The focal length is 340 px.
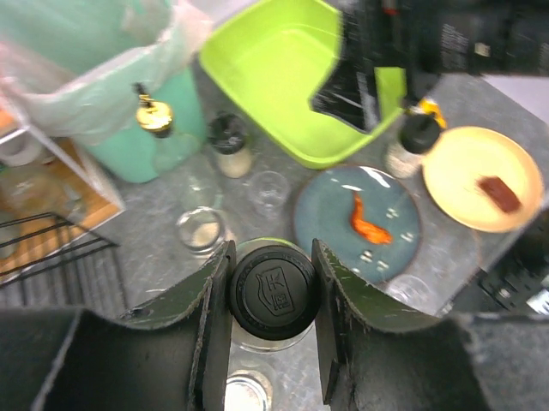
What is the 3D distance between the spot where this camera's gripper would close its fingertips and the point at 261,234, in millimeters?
423

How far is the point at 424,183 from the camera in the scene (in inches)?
23.65

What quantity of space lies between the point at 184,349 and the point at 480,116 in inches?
29.42

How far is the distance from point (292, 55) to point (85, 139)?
45.6 cm

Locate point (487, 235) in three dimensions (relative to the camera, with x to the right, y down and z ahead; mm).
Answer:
(352, 50, 566)

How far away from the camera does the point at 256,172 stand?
612 mm

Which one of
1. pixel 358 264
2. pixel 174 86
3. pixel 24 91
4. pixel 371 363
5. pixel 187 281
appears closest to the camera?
pixel 371 363

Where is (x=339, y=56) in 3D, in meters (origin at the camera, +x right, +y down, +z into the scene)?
(0.044, -0.112, 0.250)

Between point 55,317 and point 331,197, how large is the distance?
1.838 feet

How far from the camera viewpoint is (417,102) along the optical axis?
0.877 ft

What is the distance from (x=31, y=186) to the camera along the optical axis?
17.89 inches

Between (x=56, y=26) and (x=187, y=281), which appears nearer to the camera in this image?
(x=187, y=281)

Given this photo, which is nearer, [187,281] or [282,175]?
[187,281]

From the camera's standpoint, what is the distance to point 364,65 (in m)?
0.23

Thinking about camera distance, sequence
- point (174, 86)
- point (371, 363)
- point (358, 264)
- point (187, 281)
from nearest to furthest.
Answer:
point (371, 363), point (187, 281), point (174, 86), point (358, 264)

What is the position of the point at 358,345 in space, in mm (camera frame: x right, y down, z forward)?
(14, 26, 62)

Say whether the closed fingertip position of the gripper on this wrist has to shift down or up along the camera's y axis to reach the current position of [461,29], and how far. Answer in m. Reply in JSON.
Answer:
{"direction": "up", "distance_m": 0.134}

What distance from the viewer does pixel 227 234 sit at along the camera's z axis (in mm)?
531

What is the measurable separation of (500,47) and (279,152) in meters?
0.44

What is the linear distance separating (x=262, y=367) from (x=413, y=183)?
400 mm

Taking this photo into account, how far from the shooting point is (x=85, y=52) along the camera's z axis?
518mm

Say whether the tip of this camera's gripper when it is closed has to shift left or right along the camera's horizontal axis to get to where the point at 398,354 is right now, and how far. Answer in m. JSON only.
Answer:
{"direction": "right", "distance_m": 0.019}

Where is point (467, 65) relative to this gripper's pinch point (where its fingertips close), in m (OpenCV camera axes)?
(0.131, -0.116, 0.079)

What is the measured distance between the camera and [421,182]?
60.2cm

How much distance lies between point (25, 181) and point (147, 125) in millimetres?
241

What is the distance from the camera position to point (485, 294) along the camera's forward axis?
528 millimetres

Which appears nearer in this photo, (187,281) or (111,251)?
(187,281)
